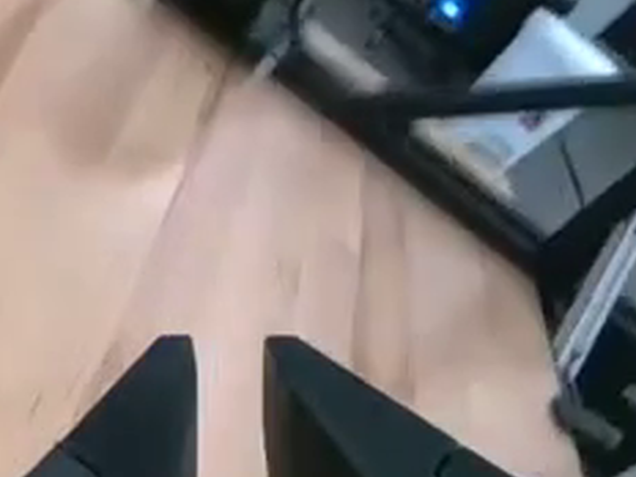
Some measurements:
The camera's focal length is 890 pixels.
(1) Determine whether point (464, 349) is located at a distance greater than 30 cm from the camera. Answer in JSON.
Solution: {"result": true}
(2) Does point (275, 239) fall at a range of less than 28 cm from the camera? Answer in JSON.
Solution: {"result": false}
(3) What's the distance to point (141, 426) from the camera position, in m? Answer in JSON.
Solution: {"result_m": 0.077}
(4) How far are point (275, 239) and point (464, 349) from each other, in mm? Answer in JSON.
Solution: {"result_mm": 167}
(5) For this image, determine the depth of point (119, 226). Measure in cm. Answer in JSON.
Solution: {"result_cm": 45.4}
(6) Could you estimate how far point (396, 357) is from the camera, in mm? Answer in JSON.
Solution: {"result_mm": 566}
